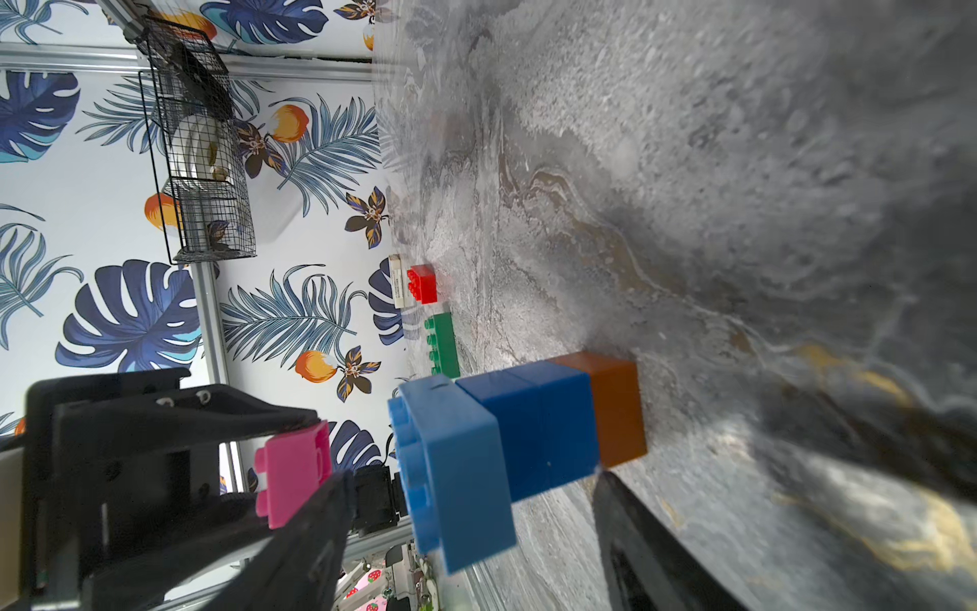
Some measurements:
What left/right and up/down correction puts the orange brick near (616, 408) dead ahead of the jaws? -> 1.9 inches right, 0.2 inches up
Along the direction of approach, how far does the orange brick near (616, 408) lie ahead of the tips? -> Around 1.1 inches
